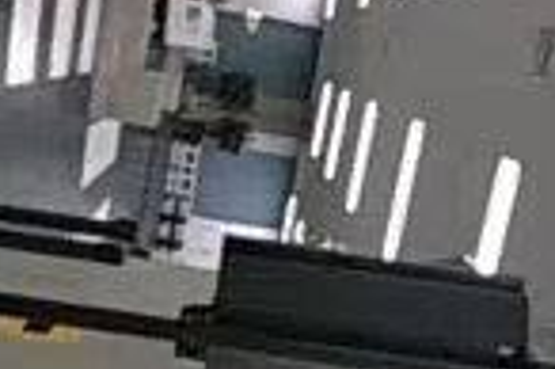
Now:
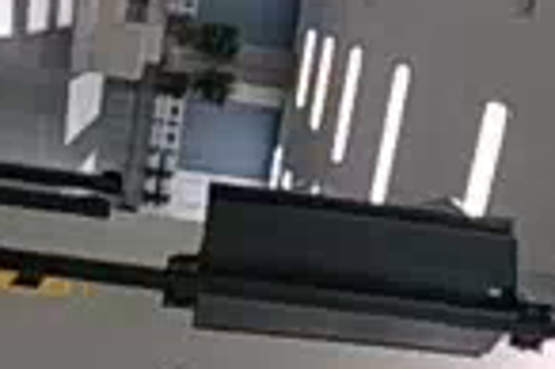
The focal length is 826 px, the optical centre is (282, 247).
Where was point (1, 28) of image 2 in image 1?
[24, 74]
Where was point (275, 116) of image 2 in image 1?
[290, 165]
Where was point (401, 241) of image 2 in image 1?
[413, 299]
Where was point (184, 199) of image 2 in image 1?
[197, 246]
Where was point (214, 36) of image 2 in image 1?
[232, 85]
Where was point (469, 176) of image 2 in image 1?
[482, 232]
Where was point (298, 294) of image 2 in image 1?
[309, 350]
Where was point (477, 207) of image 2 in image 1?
[489, 264]
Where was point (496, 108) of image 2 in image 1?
[509, 165]
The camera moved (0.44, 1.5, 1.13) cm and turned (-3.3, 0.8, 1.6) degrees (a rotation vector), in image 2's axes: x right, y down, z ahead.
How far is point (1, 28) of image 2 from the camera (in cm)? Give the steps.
Same point in image 1: (24, 74)
Lens distortion: small
Corrected for the turn = (24, 74) rotated by (3.3, -0.8, -1.6) degrees = (2, 30)
Disparity in y = 30 − 28 = 2 px, too small to triangulate
Depth ≈ 428.2 cm
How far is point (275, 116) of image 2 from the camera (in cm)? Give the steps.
Same point in image 1: (290, 165)
Lens distortion: small
Corrected for the turn = (290, 165) rotated by (3.3, -0.8, -1.6) degrees = (276, 117)
Disparity in x = 276 − 275 = 1 px, too small to triangulate
Depth ≈ 1021.7 cm
